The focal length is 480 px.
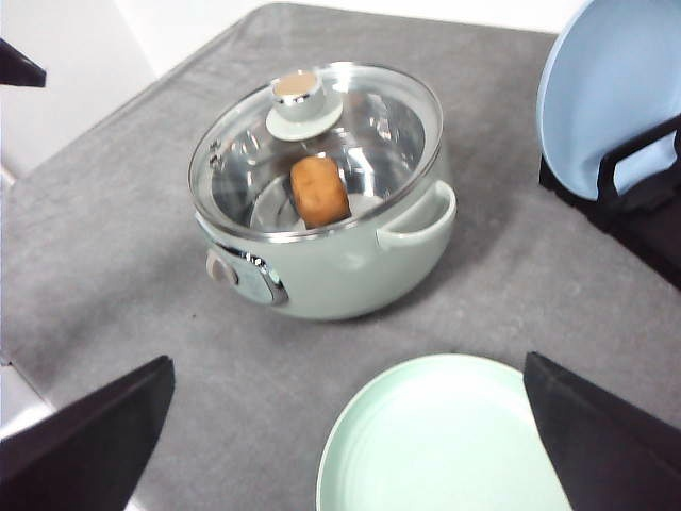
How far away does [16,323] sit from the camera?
576 millimetres

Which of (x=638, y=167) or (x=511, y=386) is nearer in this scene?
(x=511, y=386)

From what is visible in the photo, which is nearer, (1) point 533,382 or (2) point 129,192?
(1) point 533,382

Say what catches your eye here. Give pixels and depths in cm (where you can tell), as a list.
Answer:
- closed glass lid [320, 132]
- steamer [331, 250]: 37.9 cm
- potato [320, 191]: 46.0 cm

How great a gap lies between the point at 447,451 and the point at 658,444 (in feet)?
1.042

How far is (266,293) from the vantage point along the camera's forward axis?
42.1 centimetres

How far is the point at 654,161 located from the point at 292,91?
0.363 metres

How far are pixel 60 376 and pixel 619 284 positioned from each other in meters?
0.564

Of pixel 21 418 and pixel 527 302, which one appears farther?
pixel 21 418

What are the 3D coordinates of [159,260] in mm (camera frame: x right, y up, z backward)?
(-234, -8, -591)

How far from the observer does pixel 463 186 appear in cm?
55.7

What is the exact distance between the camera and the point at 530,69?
0.669 metres

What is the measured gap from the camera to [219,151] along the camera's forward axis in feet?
1.577

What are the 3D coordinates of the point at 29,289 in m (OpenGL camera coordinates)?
(-0.405, -0.044, -0.610)

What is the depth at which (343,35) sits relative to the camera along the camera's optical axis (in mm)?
853

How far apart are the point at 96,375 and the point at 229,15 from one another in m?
0.906

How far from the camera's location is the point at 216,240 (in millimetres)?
418

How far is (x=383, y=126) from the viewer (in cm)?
50.0
